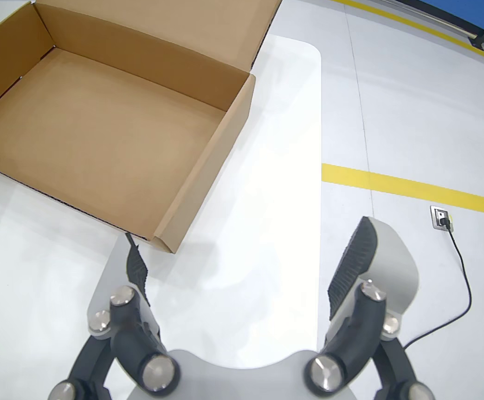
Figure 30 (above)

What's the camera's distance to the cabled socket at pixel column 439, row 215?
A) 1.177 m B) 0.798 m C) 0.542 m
B)
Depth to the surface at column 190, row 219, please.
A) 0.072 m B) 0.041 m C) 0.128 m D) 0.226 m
D)
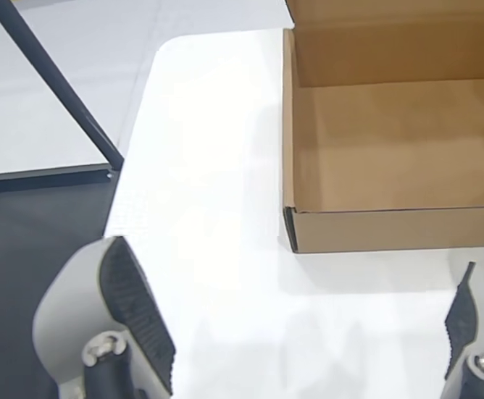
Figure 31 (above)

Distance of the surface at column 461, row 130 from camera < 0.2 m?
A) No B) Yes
A)
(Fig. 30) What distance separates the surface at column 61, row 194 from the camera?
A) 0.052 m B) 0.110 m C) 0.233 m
C)
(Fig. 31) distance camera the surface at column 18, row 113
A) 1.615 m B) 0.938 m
A)
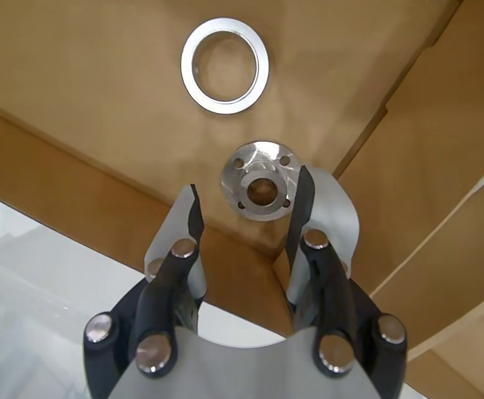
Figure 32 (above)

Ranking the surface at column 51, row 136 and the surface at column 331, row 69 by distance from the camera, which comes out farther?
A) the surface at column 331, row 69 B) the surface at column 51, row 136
B)
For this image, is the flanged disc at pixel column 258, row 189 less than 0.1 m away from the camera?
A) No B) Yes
A)
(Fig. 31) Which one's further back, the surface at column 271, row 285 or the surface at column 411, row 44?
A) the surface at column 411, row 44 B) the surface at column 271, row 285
A)
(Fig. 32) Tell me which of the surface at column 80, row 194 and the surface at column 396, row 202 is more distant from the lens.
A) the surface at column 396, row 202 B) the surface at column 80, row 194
B)
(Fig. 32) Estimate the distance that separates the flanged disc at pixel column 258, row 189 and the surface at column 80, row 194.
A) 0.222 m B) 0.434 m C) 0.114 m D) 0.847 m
C)
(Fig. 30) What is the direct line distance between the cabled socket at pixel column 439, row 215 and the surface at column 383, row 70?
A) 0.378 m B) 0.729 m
B)
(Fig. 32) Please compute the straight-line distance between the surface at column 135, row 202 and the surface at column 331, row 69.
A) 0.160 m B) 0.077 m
A)
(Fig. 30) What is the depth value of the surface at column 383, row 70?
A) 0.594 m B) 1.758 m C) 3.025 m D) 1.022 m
D)
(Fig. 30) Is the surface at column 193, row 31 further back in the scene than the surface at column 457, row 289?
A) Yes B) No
B)
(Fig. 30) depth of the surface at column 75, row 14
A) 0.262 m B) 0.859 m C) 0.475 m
A)
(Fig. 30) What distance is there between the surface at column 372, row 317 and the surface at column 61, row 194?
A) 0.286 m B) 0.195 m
A)
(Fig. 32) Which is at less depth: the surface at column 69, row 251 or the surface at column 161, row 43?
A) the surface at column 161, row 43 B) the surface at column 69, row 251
A)
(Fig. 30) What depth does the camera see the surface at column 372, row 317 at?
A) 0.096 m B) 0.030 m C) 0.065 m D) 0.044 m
C)
